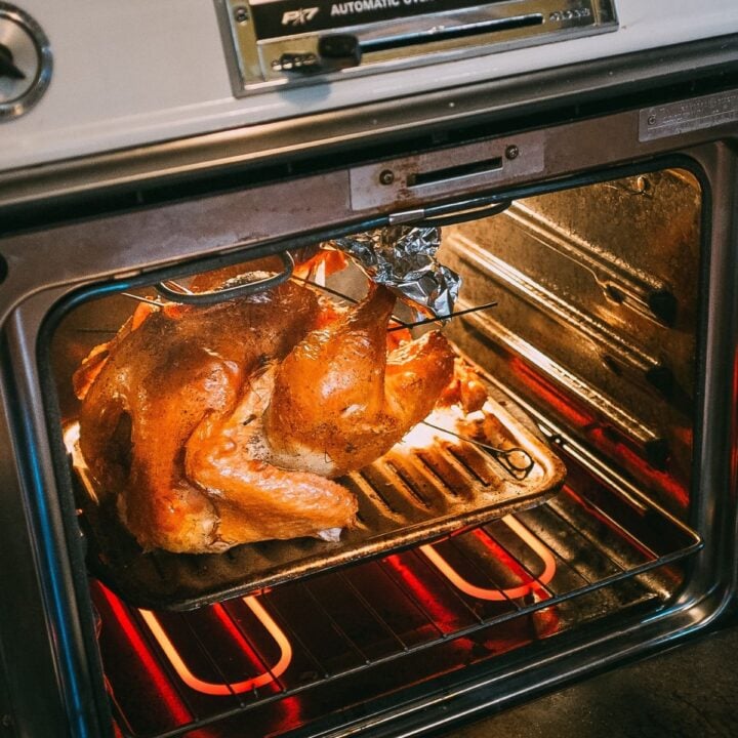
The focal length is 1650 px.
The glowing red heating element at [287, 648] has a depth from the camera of 5 feet.
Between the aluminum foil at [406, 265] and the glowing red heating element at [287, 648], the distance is 1 foot.
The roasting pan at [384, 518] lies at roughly 5 feet from the camera.
